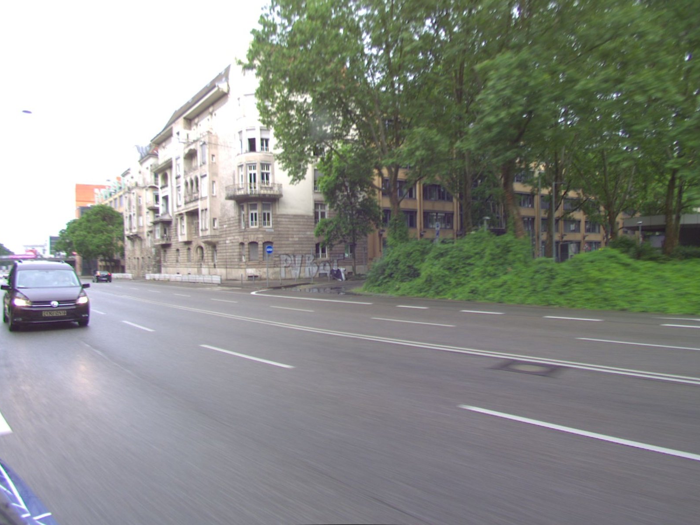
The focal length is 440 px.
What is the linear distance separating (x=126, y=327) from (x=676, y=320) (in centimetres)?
1551

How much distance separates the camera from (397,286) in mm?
24795

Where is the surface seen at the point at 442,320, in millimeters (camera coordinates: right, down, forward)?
(2740, 1693, 13004)

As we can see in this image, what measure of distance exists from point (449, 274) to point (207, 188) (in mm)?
30962

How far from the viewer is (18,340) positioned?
9.88 meters

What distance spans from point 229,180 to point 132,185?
41.4m

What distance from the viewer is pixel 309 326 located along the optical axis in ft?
39.0

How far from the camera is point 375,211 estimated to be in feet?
135

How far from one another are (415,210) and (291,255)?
1654 cm

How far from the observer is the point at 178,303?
21290 mm

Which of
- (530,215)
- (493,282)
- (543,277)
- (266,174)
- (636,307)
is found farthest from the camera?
(530,215)

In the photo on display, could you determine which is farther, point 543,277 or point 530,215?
point 530,215

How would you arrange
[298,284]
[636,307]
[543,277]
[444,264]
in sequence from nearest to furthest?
[636,307], [543,277], [444,264], [298,284]

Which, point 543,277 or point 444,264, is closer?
point 543,277

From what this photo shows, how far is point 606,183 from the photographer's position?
50.3 metres

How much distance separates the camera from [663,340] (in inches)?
361

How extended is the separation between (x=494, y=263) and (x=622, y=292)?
230 inches

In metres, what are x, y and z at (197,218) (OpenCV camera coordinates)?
(-17.44, -4.83, 49.97)

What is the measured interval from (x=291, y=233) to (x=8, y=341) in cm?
3202

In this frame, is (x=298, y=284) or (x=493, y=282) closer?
(x=493, y=282)

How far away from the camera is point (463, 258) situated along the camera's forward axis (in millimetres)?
21573

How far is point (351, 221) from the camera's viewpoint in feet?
130

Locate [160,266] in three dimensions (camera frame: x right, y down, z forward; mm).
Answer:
(-28145, 588, 65099)
